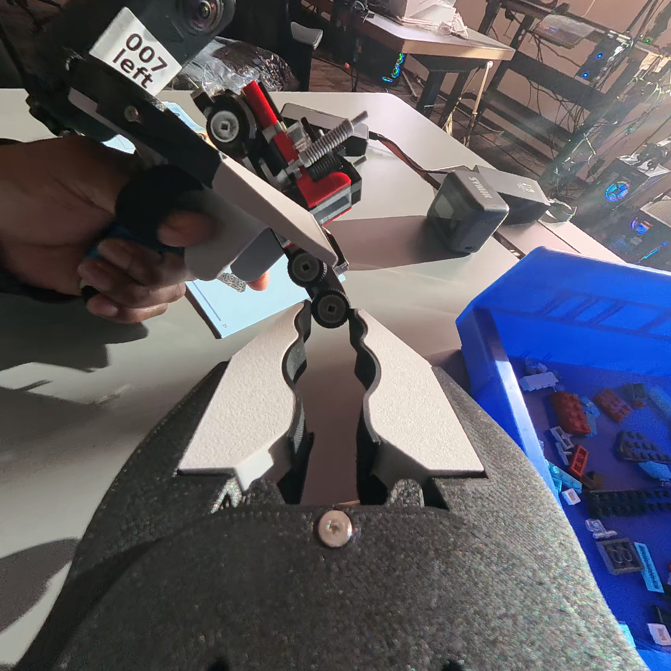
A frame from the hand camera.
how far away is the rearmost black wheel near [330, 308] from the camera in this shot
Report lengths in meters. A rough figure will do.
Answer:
0.14 m
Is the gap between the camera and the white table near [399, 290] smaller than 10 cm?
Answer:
No
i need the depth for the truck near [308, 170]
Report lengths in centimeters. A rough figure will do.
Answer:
14 cm
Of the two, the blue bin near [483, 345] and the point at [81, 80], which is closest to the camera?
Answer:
The point at [81, 80]
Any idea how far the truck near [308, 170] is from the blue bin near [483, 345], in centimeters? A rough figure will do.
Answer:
16 cm
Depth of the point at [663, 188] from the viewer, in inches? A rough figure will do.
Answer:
85 in
